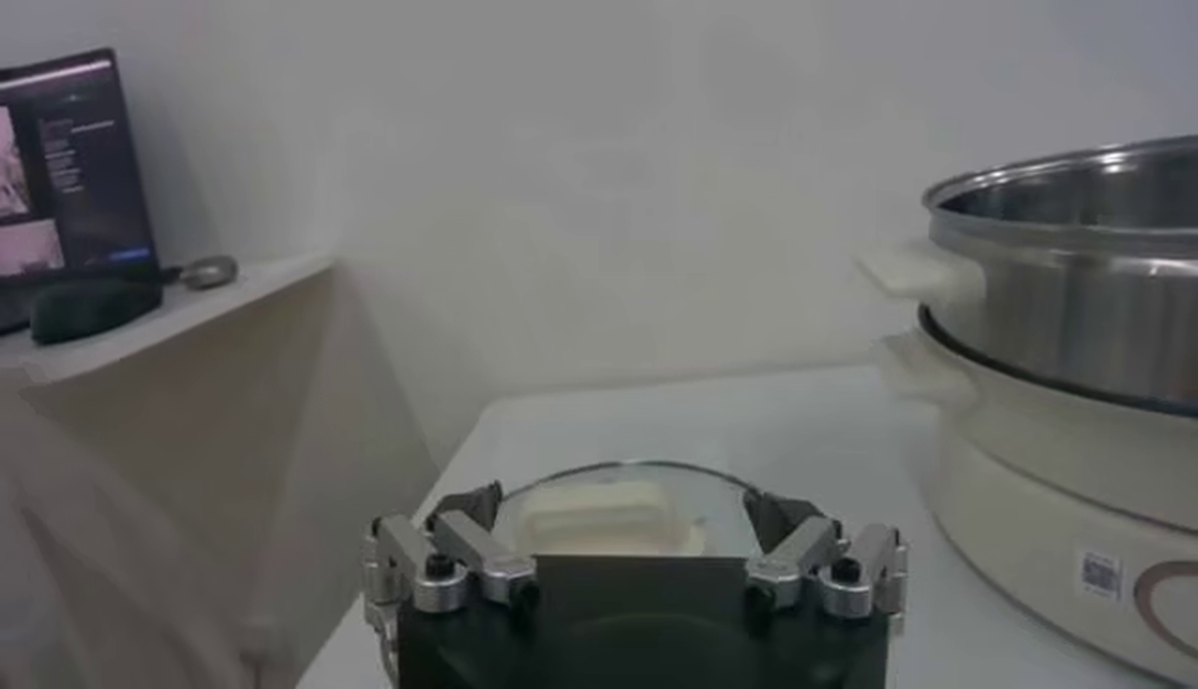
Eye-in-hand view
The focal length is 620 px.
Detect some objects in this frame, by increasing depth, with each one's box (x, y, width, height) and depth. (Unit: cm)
- stainless steel steamer pot: [863, 137, 335, 279]; 26.5 cm
- white electric cooker: [861, 137, 337, 548]; 28.4 cm
- dark green object: [30, 279, 133, 65]; 49.3 cm
- computer mouse: [180, 255, 60, 35]; 61.8 cm

